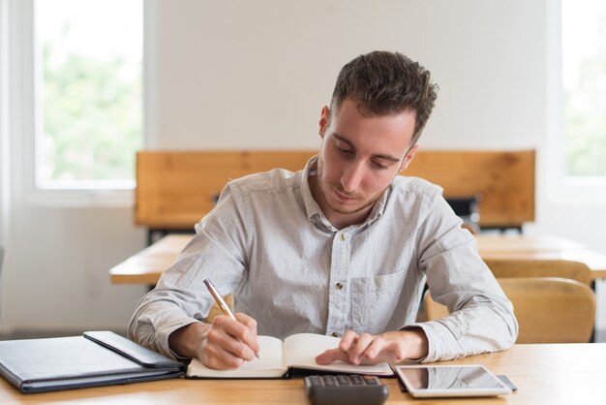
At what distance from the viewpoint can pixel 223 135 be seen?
488 centimetres

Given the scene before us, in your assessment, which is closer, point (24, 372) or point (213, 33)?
point (24, 372)

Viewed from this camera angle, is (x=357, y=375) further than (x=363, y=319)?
No

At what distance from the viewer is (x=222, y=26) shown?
4.84m

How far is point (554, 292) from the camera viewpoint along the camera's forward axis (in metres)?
1.94

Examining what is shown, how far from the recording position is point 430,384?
3.96ft

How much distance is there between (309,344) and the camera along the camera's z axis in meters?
1.39

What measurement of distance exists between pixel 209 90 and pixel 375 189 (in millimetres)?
3424

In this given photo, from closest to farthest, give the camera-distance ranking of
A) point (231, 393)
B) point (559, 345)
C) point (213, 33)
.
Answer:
point (231, 393)
point (559, 345)
point (213, 33)

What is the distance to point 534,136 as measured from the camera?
16.1 ft

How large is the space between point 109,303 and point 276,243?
11.6 ft

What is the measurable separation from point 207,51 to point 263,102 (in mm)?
432

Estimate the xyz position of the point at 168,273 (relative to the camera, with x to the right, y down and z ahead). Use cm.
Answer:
(-25, 13, 159)

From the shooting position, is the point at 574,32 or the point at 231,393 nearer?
the point at 231,393

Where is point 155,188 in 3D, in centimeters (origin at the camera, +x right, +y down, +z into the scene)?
(-84, -8, 481)

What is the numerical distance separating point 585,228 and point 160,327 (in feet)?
13.1

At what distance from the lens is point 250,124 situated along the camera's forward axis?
4.88m

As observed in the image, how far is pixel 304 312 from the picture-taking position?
1.68 meters

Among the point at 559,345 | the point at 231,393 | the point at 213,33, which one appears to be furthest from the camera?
the point at 213,33

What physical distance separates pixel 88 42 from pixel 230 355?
410cm

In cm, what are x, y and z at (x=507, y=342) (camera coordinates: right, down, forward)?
(37, 25, 150)

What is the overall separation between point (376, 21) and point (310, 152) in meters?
0.85

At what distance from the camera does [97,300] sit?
499cm
